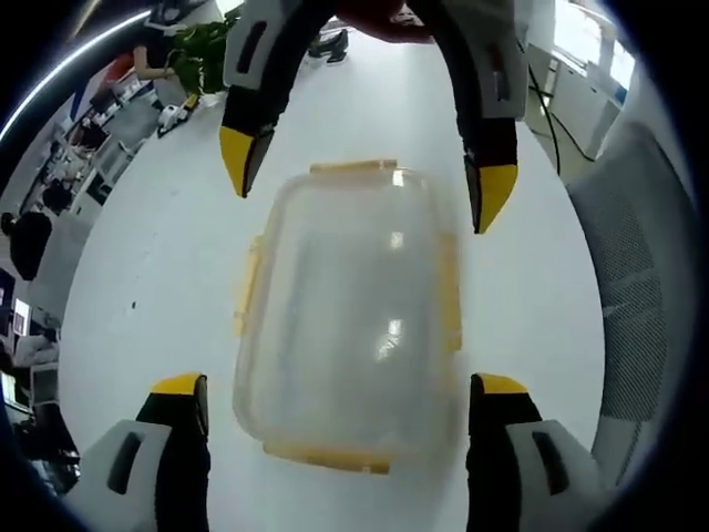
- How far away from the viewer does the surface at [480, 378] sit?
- 8.6 centimetres.
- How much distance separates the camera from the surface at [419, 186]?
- 22.3 centimetres.
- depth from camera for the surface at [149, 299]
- 23.5 centimetres.
